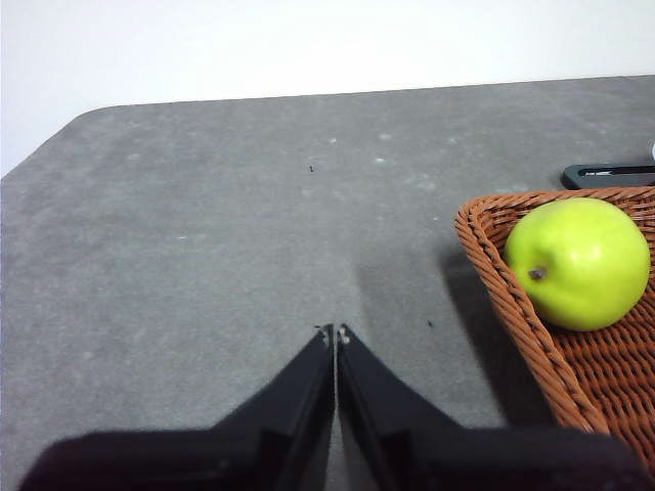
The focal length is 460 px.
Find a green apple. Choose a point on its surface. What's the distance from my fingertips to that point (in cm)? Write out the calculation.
Where the fingertips would meet: at (334, 339), depth ≈ 13.3 cm
Green apple: at (578, 262), depth ≈ 23.0 cm
Ahead = object depth − fingertip depth = 23.0 − 13.3 = 9.7 cm
Right of the fingertips ≈ 12.0 cm
Down from the fingertips ≈ -1.9 cm
Distance = √(ahead² + right² + down²) = √(9.7² + 12.0² + (-1.9)²) = 15.5 cm
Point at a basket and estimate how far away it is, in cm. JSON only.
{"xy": [512, 297], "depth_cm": 22.2}
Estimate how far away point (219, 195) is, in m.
0.45
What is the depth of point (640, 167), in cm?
46.2
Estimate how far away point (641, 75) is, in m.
0.73
